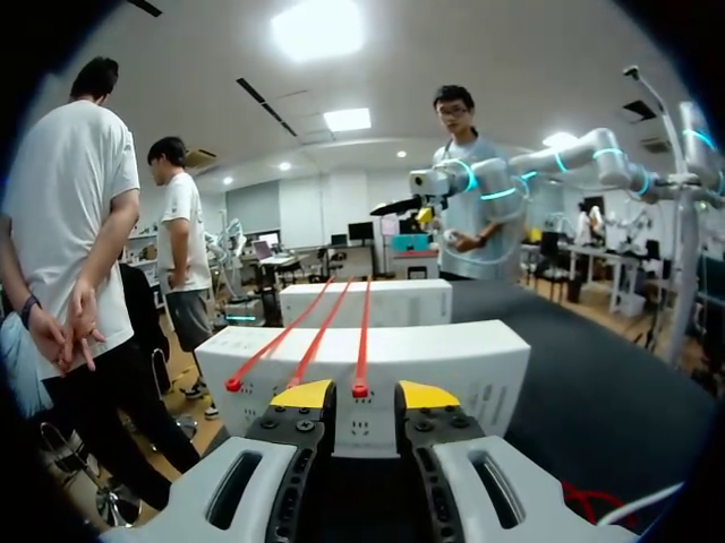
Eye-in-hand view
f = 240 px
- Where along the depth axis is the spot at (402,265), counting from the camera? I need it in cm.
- 187.5 centimetres
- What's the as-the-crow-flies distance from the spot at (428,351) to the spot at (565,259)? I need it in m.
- 3.775 metres
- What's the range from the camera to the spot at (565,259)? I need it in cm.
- 261.9 centimetres
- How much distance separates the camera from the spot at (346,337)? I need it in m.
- 0.198 metres
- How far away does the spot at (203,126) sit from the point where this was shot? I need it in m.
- 2.021 metres
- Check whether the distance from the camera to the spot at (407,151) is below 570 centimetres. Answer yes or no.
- yes
